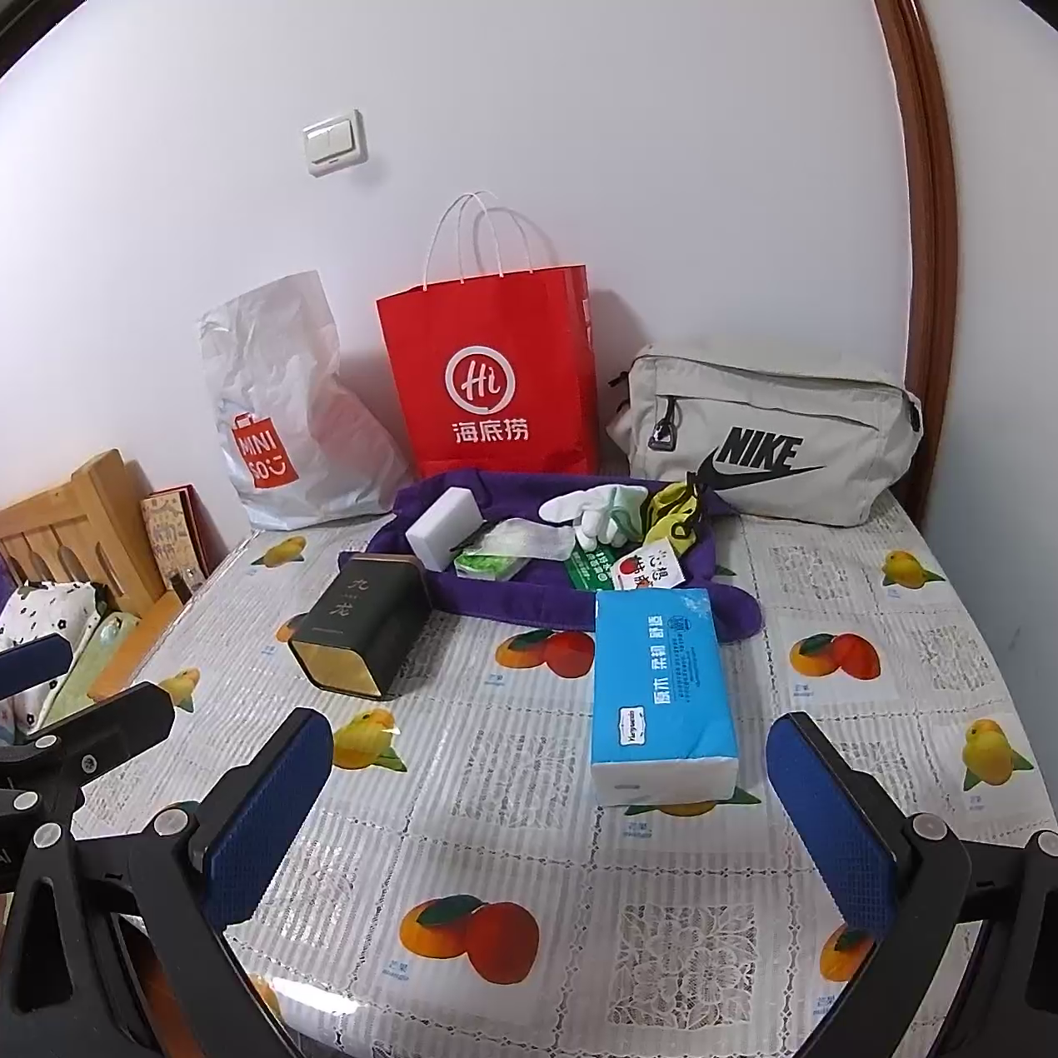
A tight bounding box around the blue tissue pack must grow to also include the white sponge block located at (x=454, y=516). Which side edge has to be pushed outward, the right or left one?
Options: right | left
left
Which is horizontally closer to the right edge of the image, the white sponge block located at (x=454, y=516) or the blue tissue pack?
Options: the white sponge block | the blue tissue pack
the blue tissue pack
